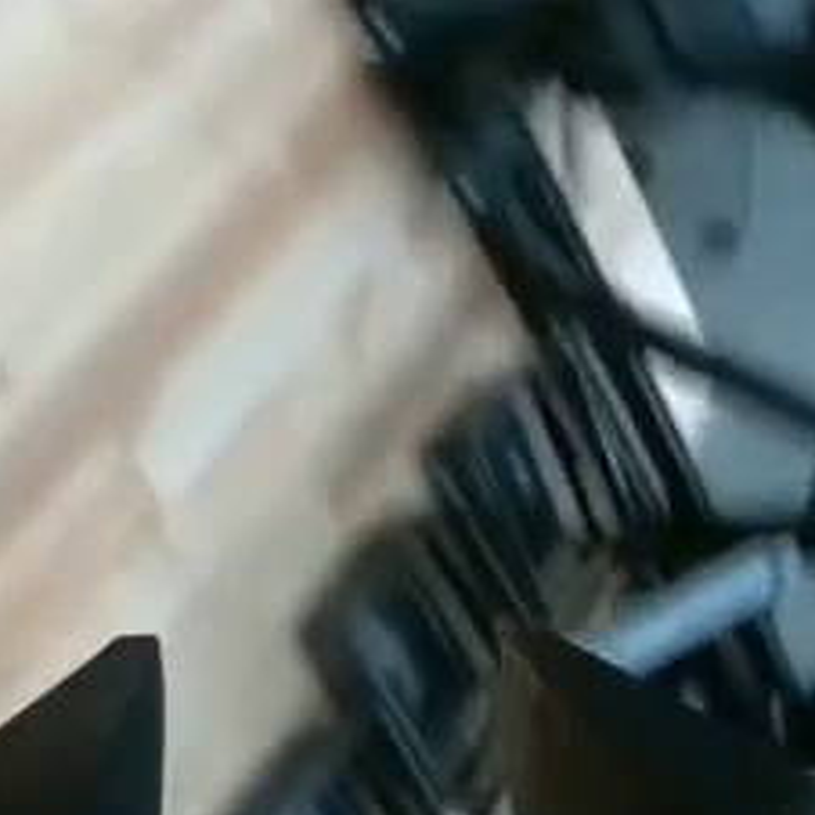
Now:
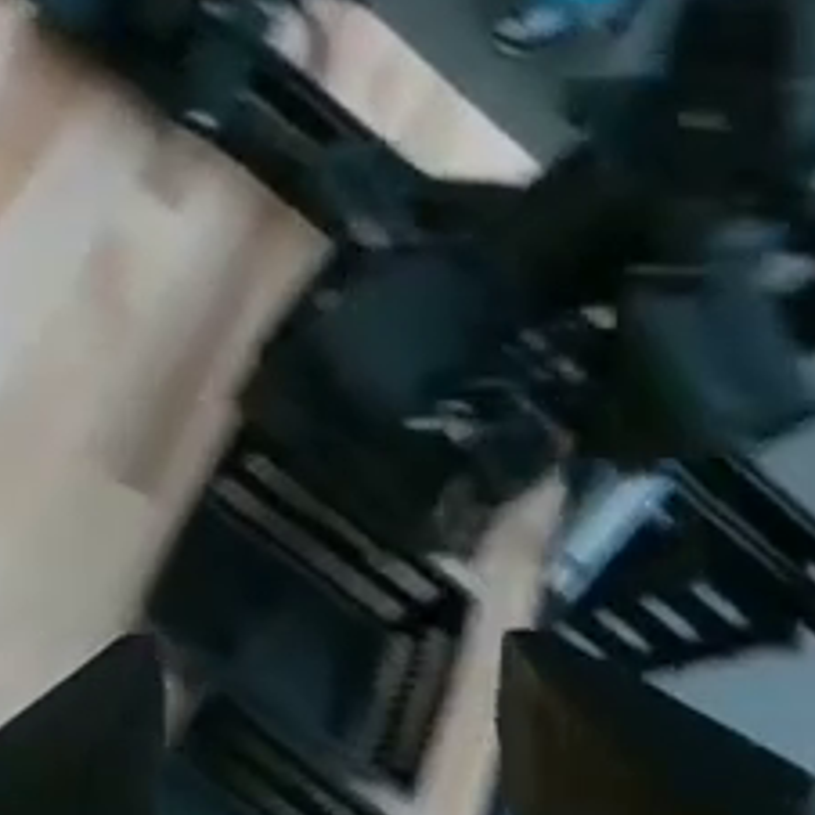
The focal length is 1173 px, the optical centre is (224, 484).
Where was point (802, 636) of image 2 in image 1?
hidden
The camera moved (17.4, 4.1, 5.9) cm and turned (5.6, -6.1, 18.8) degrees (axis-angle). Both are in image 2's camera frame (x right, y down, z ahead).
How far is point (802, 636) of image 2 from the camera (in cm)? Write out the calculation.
In image 1: hidden, so can't triangulate
Estimated depth ≈ 80.2 cm
